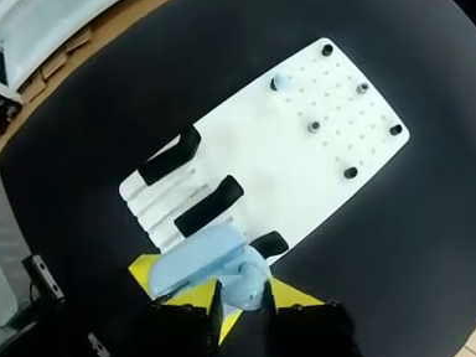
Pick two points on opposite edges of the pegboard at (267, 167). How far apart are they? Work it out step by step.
Physical size ≈ 15.8 cm
Edge pixels: (218, 106), (315, 227)
Apparent size = sqrt((315 - 218)^2 + (227 - 106)^2) = 155 px
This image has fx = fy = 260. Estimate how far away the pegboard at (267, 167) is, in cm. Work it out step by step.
Distance from the camera = focal length * physical size / apparent size = 260 * 15.8 / 155 = 26.5 cm
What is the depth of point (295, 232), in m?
0.253
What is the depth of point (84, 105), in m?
0.264
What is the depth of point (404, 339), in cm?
24.9
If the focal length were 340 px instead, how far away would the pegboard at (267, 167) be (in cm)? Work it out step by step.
Distance from the camera = focal length * physical size / apparent size = 340 * 15.8 / 155 = 34.7 cm
